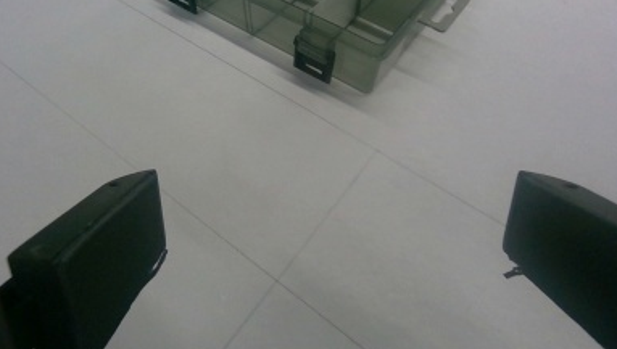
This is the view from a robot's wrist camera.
The estimated depth of the latches @ (314, 55) from the camera is 208 millimeters.
The camera is separated from the spot at pixel (282, 74) by 232 millimeters.
Ranking the spot at pixel (580, 41) and the spot at pixel (285, 336) by depth, the farther comes out as the spot at pixel (580, 41).
In camera coordinates, the spot at pixel (458, 57) has a depth of 246 millimeters.
Comparing the spot at pixel (266, 143) and the spot at pixel (213, 277), the smaller distance from the camera belongs to the spot at pixel (213, 277).
